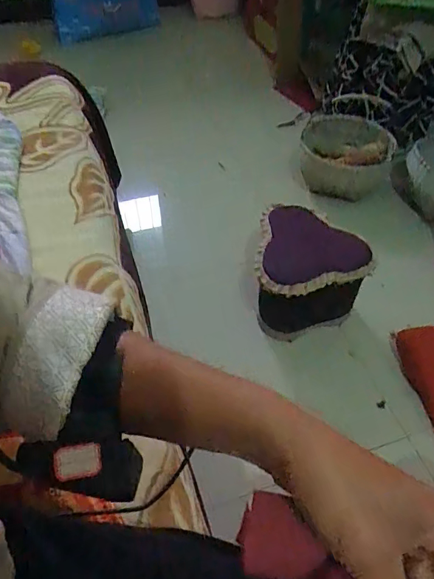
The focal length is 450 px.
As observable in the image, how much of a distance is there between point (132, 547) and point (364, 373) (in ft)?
2.559

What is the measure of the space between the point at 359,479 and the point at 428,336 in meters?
0.899

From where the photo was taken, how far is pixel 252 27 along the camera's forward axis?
6.119 ft

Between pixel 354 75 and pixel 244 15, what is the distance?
73.3 centimetres

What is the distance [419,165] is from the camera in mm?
1325

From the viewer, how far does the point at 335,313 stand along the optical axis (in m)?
1.113

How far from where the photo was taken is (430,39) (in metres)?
1.278

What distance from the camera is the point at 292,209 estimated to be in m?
1.076

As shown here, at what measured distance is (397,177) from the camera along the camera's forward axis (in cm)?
164.1

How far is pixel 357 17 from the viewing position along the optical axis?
4.207 feet

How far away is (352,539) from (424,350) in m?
0.883

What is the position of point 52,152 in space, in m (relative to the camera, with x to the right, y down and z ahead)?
(-0.325, -0.269, 0.895)

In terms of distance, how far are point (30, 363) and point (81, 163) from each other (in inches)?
29.08

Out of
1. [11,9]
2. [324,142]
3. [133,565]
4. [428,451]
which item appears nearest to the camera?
[133,565]

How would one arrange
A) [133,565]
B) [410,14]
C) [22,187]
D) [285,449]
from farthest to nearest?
[410,14], [22,187], [133,565], [285,449]

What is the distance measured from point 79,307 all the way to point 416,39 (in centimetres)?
137.9

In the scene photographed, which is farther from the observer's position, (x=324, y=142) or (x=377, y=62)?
(x=324, y=142)

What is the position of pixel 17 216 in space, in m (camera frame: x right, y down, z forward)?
(-0.332, -0.122, 0.753)

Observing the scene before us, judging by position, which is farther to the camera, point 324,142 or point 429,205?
point 324,142

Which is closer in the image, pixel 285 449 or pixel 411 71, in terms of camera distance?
pixel 285 449

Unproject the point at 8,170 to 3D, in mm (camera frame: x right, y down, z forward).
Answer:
(-379, -216, 824)

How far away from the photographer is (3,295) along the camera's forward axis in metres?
0.271

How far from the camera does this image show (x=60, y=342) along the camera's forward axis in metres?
0.263
